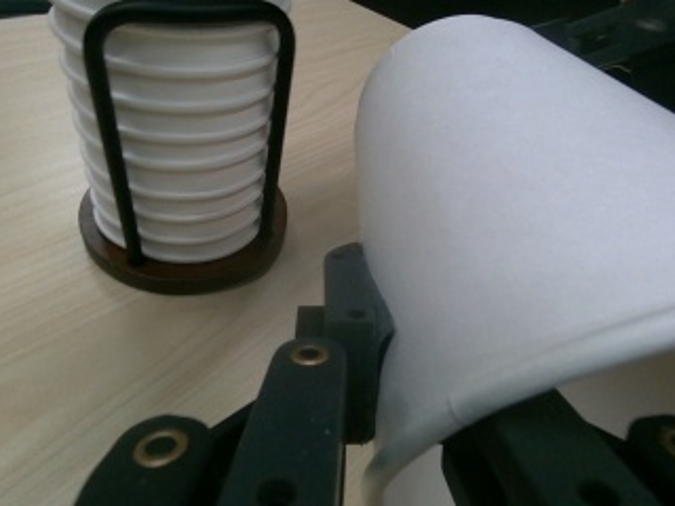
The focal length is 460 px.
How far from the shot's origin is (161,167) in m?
0.18

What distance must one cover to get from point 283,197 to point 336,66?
0.736ft

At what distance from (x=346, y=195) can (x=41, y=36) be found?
1.001ft

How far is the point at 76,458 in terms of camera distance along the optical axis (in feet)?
0.53

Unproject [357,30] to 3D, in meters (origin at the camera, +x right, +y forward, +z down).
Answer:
(0.022, 0.509, -0.248)

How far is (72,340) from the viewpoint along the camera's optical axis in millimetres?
193

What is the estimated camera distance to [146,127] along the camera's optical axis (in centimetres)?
16.5

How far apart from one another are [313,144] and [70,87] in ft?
0.60

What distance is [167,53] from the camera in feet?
0.49

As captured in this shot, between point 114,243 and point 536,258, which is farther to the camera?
point 114,243

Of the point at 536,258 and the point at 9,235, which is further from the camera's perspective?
the point at 9,235

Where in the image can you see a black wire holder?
(186, 258)

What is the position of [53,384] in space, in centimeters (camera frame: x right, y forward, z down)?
(-11.3, 17.9, 5.3)

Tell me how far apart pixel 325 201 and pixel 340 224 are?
2.3cm

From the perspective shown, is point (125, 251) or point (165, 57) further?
point (125, 251)

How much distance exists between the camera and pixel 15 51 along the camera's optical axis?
0.35 m

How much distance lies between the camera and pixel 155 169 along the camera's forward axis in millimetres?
177

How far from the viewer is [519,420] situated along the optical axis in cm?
5.7
